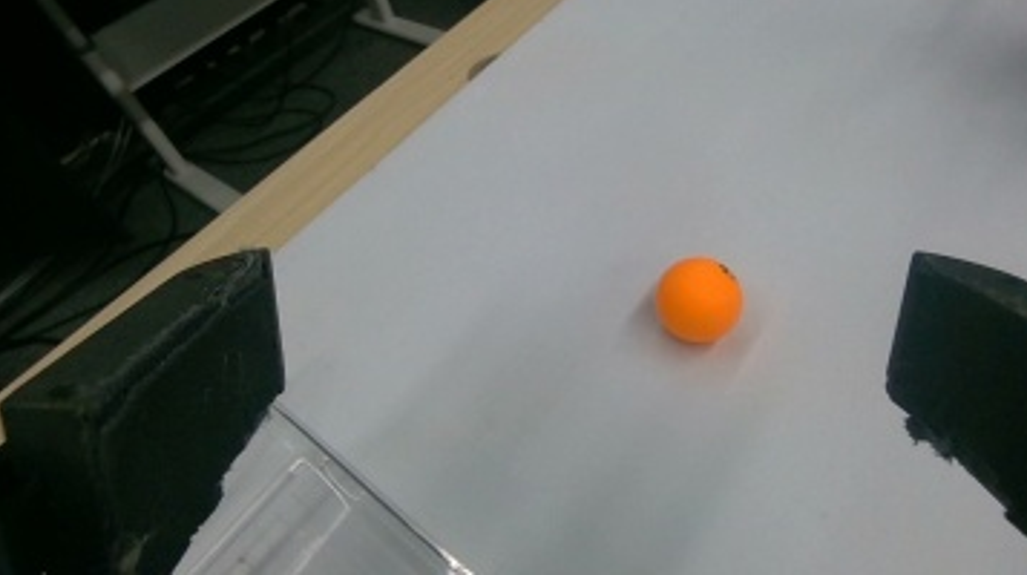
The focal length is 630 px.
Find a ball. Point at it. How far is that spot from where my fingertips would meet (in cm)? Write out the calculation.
Where the fingertips would meet: pixel (582, 271), depth ≈ 11.4 cm
Ball: pixel (697, 300), depth ≈ 28.5 cm
Forward = object depth - fingertip depth = 28.5 - 11.4 = 17.1 cm
Right of the fingertips ≈ 6.7 cm
Down from the fingertips ≈ 2.5 cm
Total distance = √(forward² + right² + down²) = √(17.1² + 6.7² + 2.5²) = 18.5 cm
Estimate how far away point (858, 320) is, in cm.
30.3
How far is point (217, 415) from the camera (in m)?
0.07
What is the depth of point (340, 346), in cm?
35.0
